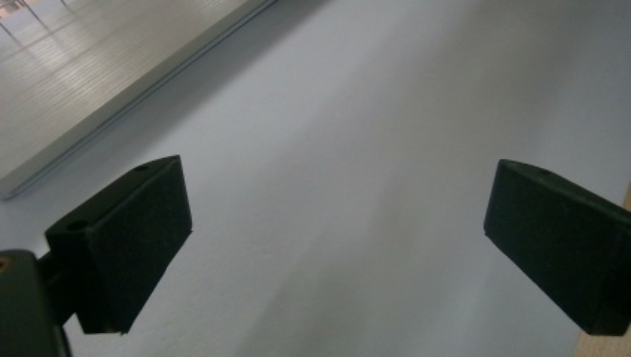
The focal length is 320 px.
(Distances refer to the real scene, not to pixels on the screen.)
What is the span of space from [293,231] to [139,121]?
5.31 inches

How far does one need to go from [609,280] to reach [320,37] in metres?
0.227

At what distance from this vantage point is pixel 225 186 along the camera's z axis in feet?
0.580

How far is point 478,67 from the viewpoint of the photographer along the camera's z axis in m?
0.209

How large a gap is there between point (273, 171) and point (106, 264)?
11.8cm

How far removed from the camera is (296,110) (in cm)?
20.3

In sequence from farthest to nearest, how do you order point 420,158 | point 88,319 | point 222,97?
point 222,97 > point 420,158 > point 88,319

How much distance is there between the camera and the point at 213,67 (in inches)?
9.27

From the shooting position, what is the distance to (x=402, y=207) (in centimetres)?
16.0

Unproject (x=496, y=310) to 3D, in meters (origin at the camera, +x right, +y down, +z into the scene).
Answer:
(0.073, 0.053, 0.130)

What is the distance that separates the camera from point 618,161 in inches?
6.40

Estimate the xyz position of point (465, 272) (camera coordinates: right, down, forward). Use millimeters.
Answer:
(65, 41, 140)

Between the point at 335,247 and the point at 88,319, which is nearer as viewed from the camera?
the point at 88,319

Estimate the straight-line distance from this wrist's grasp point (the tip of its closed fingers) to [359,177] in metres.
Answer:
0.061

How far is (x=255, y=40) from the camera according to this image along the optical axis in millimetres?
249

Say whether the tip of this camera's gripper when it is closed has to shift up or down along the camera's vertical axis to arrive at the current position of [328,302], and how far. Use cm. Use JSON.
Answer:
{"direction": "down", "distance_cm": 5.1}

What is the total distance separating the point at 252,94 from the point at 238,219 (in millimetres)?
92

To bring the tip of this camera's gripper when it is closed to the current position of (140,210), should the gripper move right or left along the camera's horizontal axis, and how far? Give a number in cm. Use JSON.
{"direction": "left", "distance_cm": 5.0}

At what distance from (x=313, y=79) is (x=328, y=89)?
15 mm

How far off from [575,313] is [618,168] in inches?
5.52

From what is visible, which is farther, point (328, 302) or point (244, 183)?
point (244, 183)

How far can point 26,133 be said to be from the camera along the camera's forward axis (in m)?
0.196

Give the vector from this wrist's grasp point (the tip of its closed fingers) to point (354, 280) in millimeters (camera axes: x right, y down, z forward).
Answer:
(7, 43, 31)

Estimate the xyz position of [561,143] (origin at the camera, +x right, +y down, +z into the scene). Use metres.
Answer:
(0.132, -0.019, 0.171)

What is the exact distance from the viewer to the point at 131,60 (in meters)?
0.226

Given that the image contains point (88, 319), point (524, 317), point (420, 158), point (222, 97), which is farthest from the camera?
point (222, 97)

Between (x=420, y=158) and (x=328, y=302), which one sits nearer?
(x=328, y=302)
